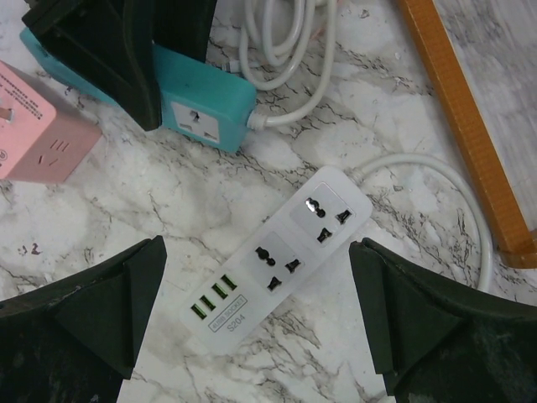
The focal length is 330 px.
I need the 3D location of the pink cube socket in the camera's coordinate frame (x right, y up, z forward). What is it in cm?
(-15.0, 4.3, 21.6)
Assuming the axes x right, y up, z forward, what is the location of the white power strip in cm relative to the camera?
(3.9, -0.4, 23.0)
